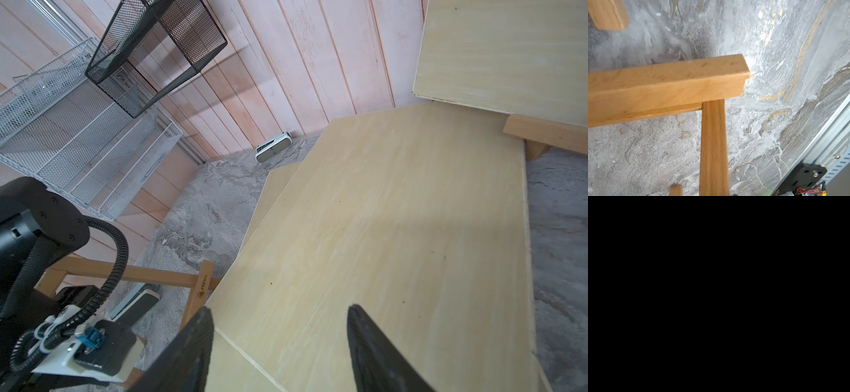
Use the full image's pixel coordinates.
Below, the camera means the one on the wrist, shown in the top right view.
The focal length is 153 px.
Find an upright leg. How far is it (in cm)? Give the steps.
Location: (713, 153)
Edge pixels: (699, 174), (728, 174)
Size in the image = 728 − 699 = 29 px
Physical size ≈ 1.8 cm
Depth = focal length × physical size ÷ size in the image = 153 × 1.8 ÷ 29 = 9.5 cm
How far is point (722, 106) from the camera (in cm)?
12.1
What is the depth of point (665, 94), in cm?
10.9
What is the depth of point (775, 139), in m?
0.235
